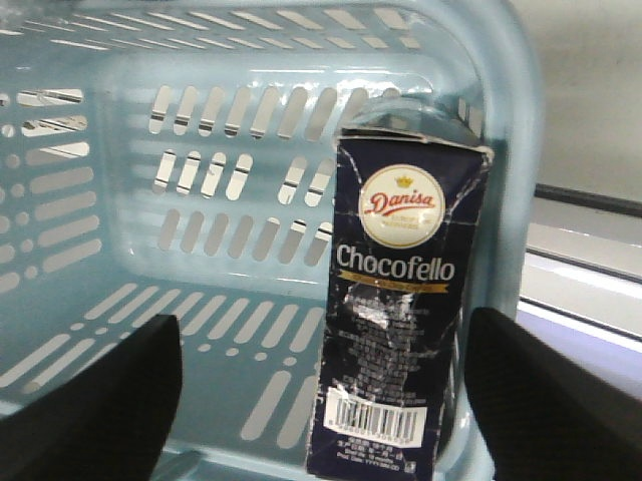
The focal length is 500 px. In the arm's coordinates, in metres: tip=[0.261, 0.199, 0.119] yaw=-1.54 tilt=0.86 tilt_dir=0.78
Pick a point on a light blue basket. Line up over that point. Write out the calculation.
Light blue basket: at (168, 127)
Going straight down, the gripper lands at: (372, 345)
Gap right in the image ≈ -0.184 m
Gap up in the image ≈ 0.131 m
Image right, in the arm's axes = (cos(yaw), sin(yaw)) = (cos(-1.54), sin(-1.54)) = (0.031, -1.000)
Image up, in the arm's axes = (-sin(yaw), cos(yaw)) = (1.000, 0.031)
Move = gap right * image right + gap up * image up = -0.184 * (0.031, -1.000) + 0.131 * (1.000, 0.031) = (0.125, 0.188) m
New position = tip + move = (0.261, 0.199) + (0.125, 0.188) = (0.386, 0.387) m
Distance to move = sqrt(0.125^2 + 0.188^2) = 0.226 m
Lined up already (within 0.02 m)? 0.226 >= 0.02, so no
